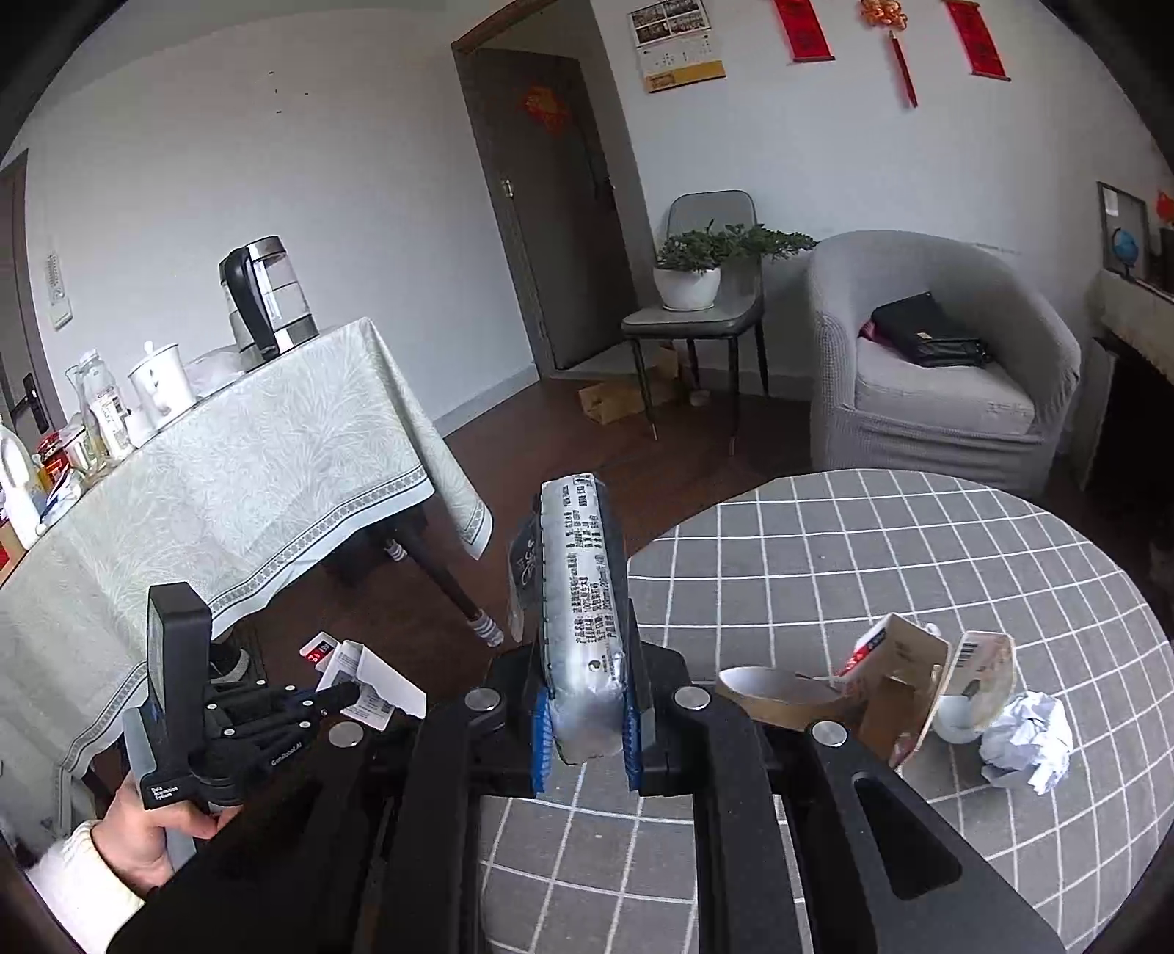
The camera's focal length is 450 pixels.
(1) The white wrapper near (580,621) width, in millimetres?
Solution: 16 mm
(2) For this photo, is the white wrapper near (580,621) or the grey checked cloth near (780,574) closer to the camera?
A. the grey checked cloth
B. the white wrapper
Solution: B.
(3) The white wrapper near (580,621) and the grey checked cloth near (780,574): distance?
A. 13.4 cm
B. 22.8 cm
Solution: B.
